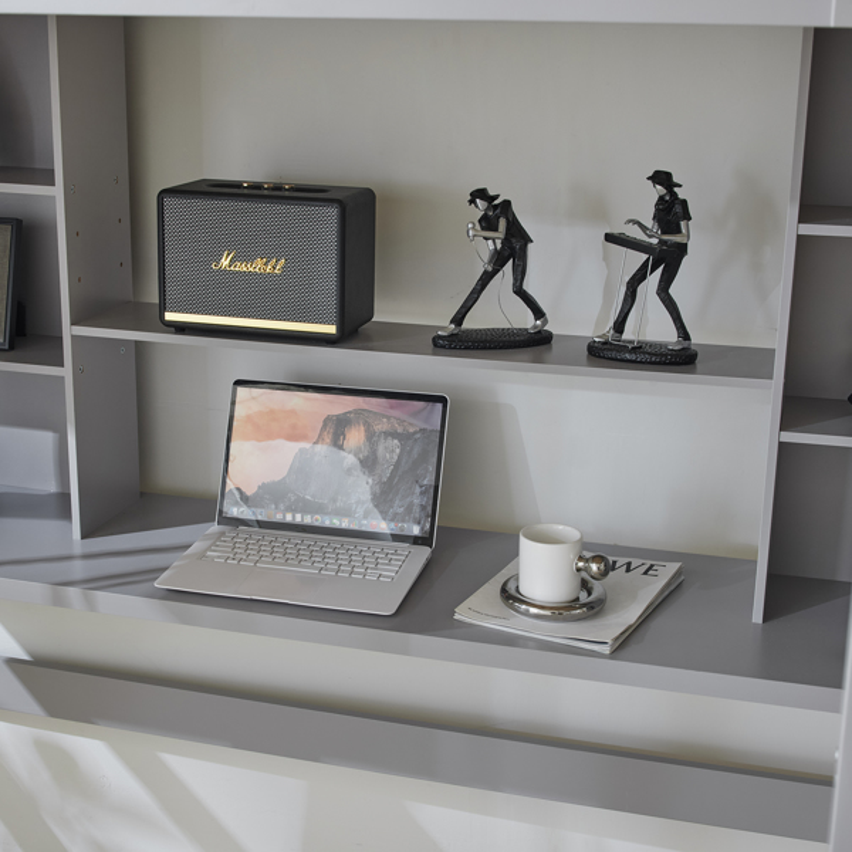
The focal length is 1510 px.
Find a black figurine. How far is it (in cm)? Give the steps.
Pixel: (658, 257)
Endpoints: (636, 359), (670, 172)
Size in pixels = √((670 − 636)² + (359 − 172)²) = 190 px
Actual size ≈ 24.2 cm
Depth = focal length × actual size ÷ size in pixels = 1510 × 24.2 ÷ 190 = 192.3 cm
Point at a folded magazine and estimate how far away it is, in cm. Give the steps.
Pixel: (597, 628)
Endpoints: (460, 619), (682, 580)
Size in pixels = √((682 − 460)² + (619 − 580)²) = 225 px
Actual size ≈ 28.8 cm
Depth = focal length × actual size ÷ size in pixels = 1510 × 28.8 ÷ 225 = 193.3 cm
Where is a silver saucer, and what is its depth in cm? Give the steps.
Pixel: (558, 609)
Endpoints: (500, 598), (605, 601)
Size in pixels = √((605 − 500)² + (601 − 598)²) = 105 px
Actual size ≈ 13.4 cm
Depth = focal length × actual size ÷ size in pixels = 1510 × 13.4 ÷ 105 = 192.7 cm
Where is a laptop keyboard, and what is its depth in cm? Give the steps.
Pixel: (307, 554)
Endpoints: (210, 547), (402, 563)
Size in pixels = √((402 − 210)² + (563 − 547)²) = 193 px
Actual size ≈ 26.1 cm
Depth = focal length × actual size ÷ size in pixels = 1510 × 26.1 ÷ 193 = 204.2 cm
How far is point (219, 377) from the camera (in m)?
2.25
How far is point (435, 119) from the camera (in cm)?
206.0
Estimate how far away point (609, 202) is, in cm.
203.0
